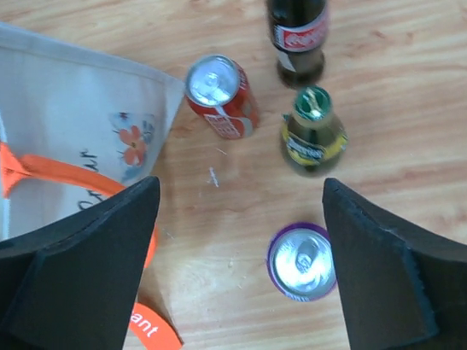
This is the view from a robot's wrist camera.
Which is farther from the fingertips of the gripper in this image, the purple can @ (300,258) or the red can @ (218,91)?

red can

quick one: does the red can @ (218,91) move right or left to get to the small green bottle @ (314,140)?

right

is the purple can @ (300,258) down or up from the small green bottle in the photo? one word answer

down

